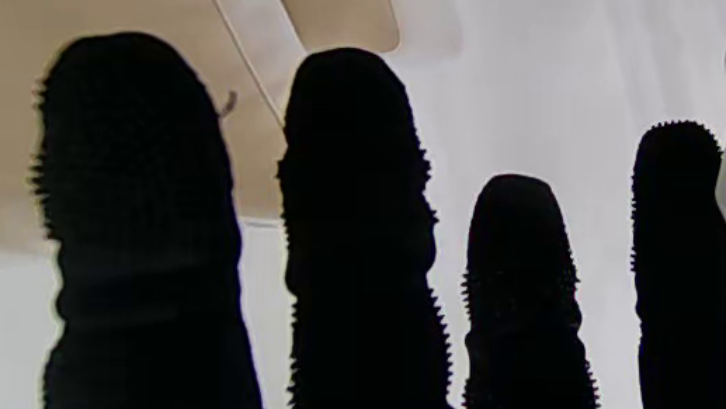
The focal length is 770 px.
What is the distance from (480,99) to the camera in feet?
1.664

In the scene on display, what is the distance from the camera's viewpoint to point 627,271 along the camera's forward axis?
0.534 metres

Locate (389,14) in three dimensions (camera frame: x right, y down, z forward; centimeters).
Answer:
(1.9, -12.0, 48.7)

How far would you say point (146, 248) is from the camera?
8.0 cm

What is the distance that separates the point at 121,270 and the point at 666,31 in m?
0.623

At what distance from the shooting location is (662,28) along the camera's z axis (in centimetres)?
61.3

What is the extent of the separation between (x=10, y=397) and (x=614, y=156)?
0.406m

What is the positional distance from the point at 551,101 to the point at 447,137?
9.7cm

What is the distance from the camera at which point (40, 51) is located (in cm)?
40.1

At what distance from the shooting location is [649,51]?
1.967 ft

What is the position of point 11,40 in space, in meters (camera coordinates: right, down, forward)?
(-0.162, -0.079, 0.398)

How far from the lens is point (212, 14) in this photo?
44.2 centimetres

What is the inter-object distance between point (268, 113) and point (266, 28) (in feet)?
0.167

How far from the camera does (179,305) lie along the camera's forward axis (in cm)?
8.1

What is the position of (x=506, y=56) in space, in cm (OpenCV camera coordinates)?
(10.1, -10.4, 52.5)

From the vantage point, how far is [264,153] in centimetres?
43.1
